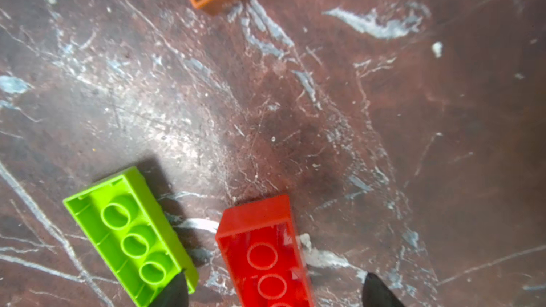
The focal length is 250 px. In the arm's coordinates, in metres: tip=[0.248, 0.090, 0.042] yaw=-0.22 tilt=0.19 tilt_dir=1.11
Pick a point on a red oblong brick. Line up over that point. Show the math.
Red oblong brick: at (266, 263)
Where the gripper would land: (273, 261)
Offset right in the image ~ -0.003 m
Offset up in the image ~ -0.001 m
Image right, in the arm's axes = (cos(yaw), sin(yaw)) = (cos(-0.22), sin(-0.22)) = (0.976, -0.218)
Image up, in the arm's axes = (-sin(yaw), cos(yaw)) = (0.218, 0.976)
Move = offset right * image right + offset up * image up = -0.003 * (0.976, -0.218) + (-0.001) * (0.218, 0.976) = (-0.003, 0.000) m
Goal = tip + move = (0.248, 0.090) + (-0.003, 0.000) = (0.245, 0.090) m
Length of the move = sqrt((-0.003)**2 + 0.000**2) = 0.003 m
Lined up before the move (within 0.02 m)? 0.003 < 0.02, so yes
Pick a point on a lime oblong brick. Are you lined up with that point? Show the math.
Lime oblong brick: at (130, 233)
Where the gripper would land: (273, 261)
Offset right in the image ~ -0.066 m
Offset up in the image ~ 0.007 m
Image right, in the arm's axes = (cos(yaw), sin(yaw)) = (cos(-0.22), sin(-0.22)) = (0.976, -0.218)
Image up, in the arm's axes = (-sin(yaw), cos(yaw)) = (0.218, 0.976)
Move = offset right * image right + offset up * image up = -0.066 * (0.976, -0.218) + 0.007 * (0.218, 0.976) = (-0.063, 0.021) m
Goal = tip + move = (0.248, 0.090) + (-0.063, 0.021) = (0.185, 0.111) m
Length of the move = sqrt((-0.063)**2 + 0.021**2) = 0.066 m
Lined up (within 0.02 m)? 0.066 >= 0.02, so no
